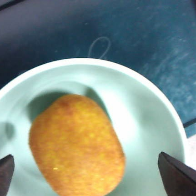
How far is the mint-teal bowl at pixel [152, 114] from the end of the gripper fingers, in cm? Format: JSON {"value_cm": 5.0}
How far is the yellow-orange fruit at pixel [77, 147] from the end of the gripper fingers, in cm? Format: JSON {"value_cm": 1.0}
